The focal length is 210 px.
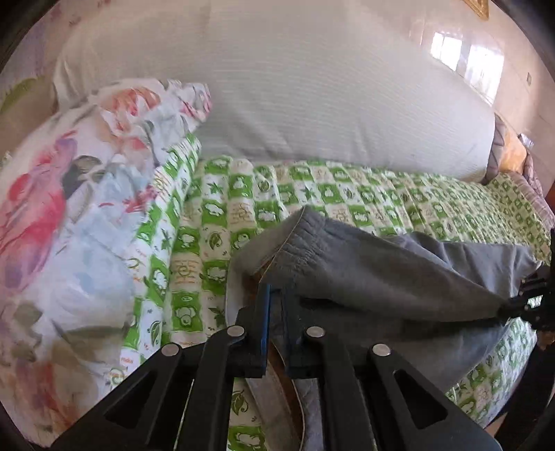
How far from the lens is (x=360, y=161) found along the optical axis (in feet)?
1.439

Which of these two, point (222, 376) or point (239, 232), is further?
point (239, 232)

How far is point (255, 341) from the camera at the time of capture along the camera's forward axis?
7.3cm

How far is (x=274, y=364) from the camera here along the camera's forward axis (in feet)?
0.459

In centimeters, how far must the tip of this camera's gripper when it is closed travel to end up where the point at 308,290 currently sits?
3.2

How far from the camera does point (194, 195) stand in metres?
0.275

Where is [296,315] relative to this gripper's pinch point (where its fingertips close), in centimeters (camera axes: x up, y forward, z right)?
(-0.1, -4.5, 0.9)

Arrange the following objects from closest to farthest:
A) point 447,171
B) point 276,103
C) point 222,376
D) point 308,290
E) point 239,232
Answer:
point 222,376 < point 308,290 < point 239,232 < point 276,103 < point 447,171

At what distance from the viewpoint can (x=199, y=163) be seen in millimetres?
315

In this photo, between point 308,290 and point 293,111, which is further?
point 293,111

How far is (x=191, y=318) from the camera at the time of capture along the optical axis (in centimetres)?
18.1

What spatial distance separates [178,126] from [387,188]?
36.2 centimetres

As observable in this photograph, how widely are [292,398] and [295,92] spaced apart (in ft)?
1.363

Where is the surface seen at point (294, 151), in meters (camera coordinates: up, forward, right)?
(0.162, 0.399, 0.035)

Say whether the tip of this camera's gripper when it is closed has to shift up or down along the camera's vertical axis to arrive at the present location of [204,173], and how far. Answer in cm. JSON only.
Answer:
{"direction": "up", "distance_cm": 12.5}

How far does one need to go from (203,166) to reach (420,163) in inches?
21.68

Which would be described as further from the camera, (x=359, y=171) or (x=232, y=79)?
(x=359, y=171)

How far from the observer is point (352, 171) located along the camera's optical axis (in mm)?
364

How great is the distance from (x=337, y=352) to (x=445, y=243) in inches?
13.33

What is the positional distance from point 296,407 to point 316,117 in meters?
0.425

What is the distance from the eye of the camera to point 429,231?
315mm

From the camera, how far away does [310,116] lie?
0.349 meters

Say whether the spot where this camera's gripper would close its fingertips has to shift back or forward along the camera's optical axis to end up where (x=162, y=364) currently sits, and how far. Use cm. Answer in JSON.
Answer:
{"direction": "back", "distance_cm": 7.6}

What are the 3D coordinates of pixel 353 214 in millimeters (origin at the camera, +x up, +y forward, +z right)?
(28, 305, 117)

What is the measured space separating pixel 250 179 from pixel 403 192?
300 millimetres

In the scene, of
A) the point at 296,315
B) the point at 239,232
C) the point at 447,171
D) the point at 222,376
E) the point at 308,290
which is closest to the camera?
the point at 222,376

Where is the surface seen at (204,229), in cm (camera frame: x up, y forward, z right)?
(0.4, 24.6, -8.7)
